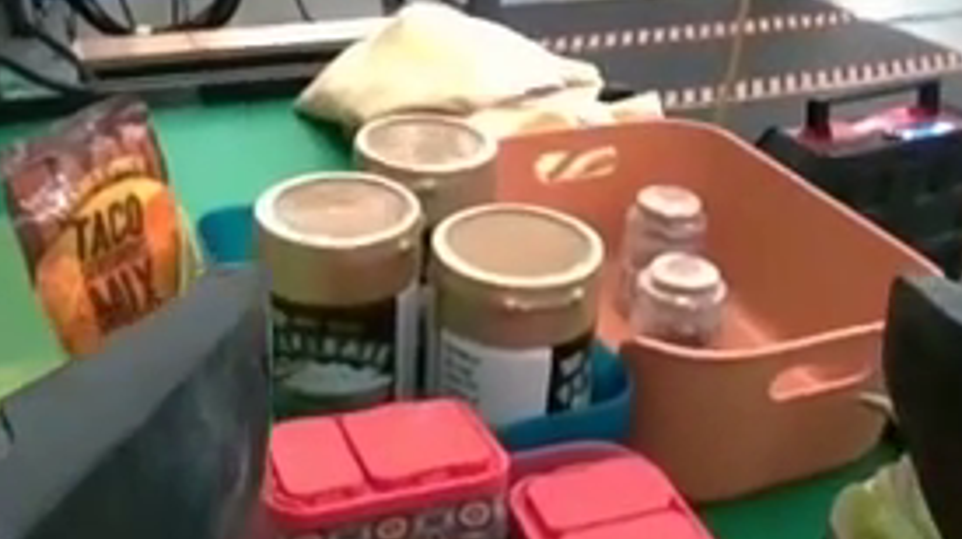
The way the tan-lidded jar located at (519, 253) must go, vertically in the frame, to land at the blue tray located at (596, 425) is down.
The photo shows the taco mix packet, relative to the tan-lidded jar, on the left.
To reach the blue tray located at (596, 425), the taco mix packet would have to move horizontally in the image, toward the right.
